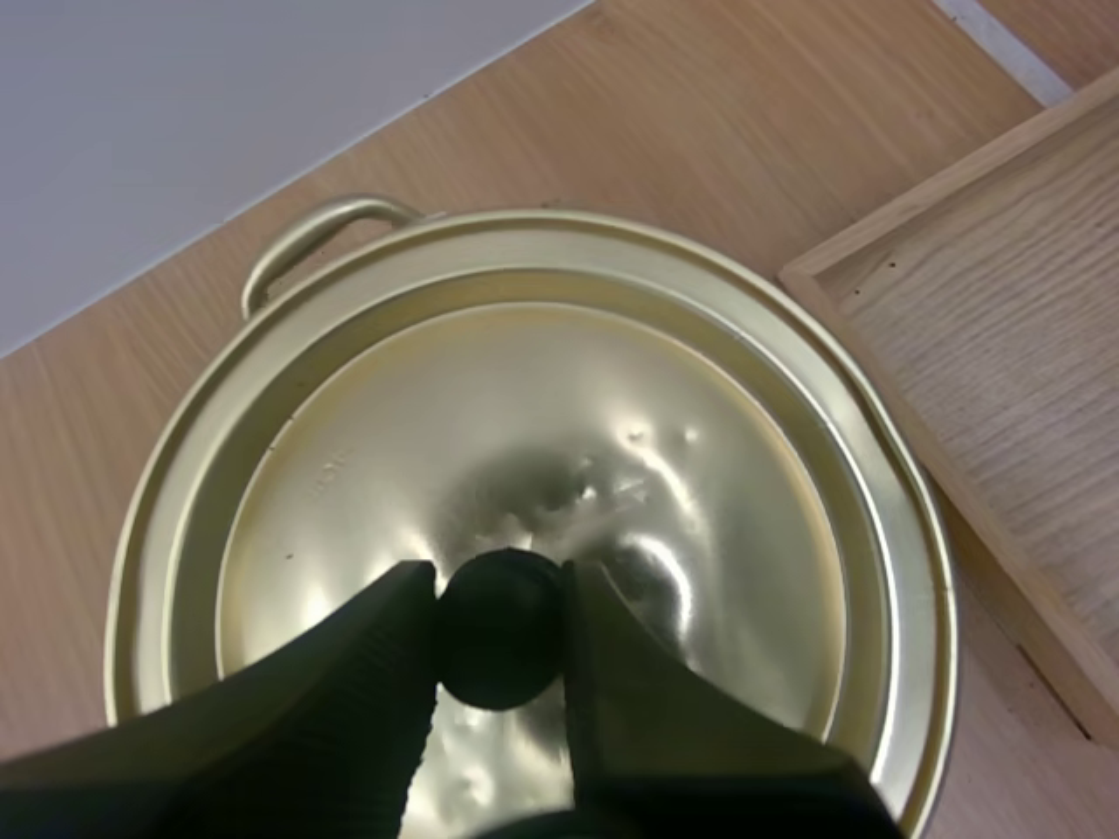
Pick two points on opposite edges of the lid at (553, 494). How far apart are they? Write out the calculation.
True span ≈ 16.4 cm
Edges: (163, 440), (944, 549)
Apparent span = √((944 - 163)² + (549 - 440)²) = 789 px
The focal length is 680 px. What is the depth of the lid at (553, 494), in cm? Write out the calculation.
Depth = focal length · true span / apparent span = 680 · 16.4 / 789 = 14.1 cm
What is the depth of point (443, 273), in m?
0.145
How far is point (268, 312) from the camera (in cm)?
14.4
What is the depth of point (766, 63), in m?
0.261
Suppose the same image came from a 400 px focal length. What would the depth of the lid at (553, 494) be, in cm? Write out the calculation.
Depth = focal length · true span / apparent span = 400 · 16.4 / 789 = 8.3 cm
